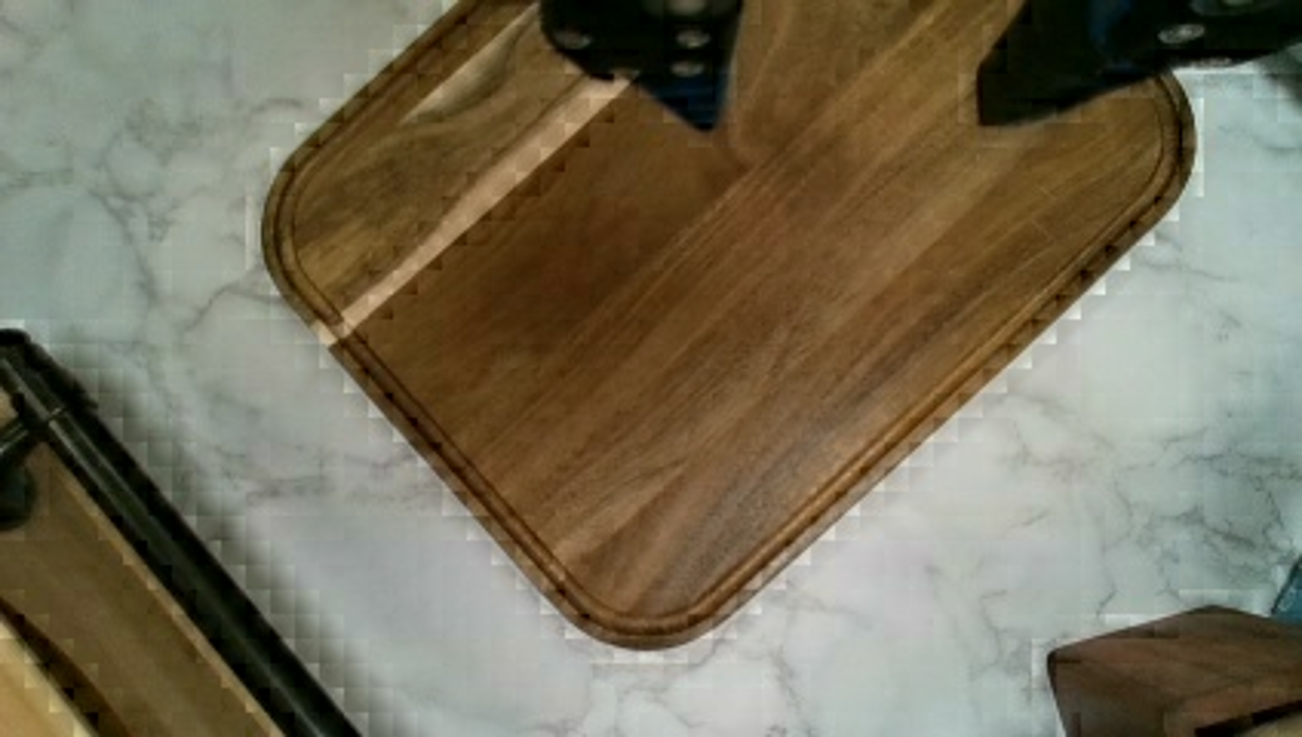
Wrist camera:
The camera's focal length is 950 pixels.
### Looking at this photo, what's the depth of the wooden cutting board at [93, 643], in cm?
37.8 cm

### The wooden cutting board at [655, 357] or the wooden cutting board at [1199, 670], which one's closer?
The wooden cutting board at [1199, 670]

